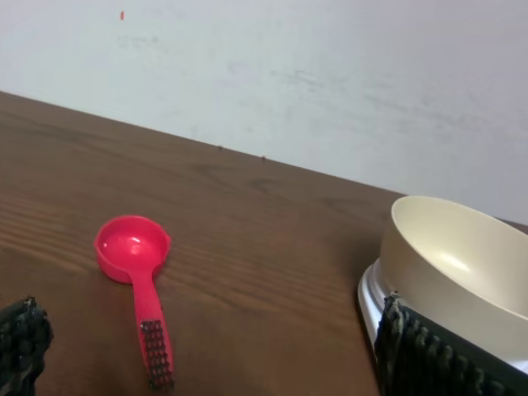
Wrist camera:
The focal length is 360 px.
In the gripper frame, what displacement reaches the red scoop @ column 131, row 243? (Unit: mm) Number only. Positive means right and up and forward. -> -81, -117, 216
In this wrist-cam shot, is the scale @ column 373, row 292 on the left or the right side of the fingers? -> right
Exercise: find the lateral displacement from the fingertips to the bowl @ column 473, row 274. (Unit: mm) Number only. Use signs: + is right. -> 267
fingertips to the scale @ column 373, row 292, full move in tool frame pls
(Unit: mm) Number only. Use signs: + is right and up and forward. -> 148, -155, 193
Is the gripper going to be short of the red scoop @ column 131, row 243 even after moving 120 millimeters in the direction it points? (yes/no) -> yes
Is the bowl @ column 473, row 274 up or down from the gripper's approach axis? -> down
